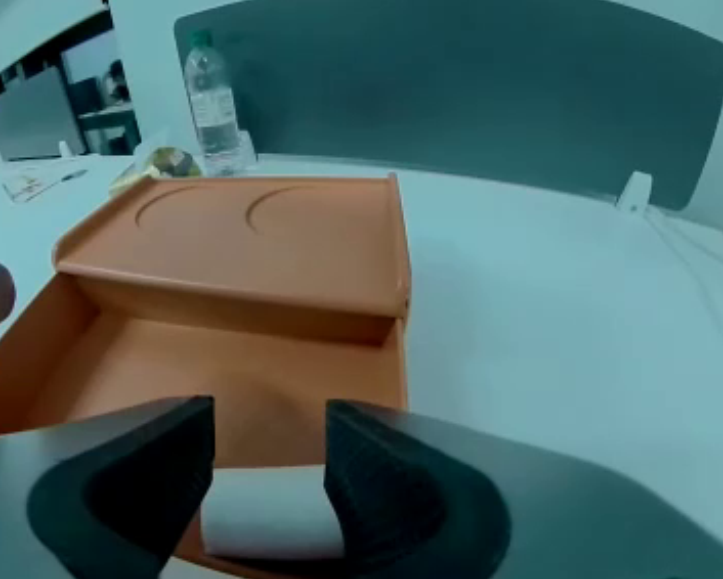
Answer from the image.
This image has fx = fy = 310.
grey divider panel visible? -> Yes
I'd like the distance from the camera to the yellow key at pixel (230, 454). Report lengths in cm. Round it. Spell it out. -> Not in frame
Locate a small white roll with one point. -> (265, 512)
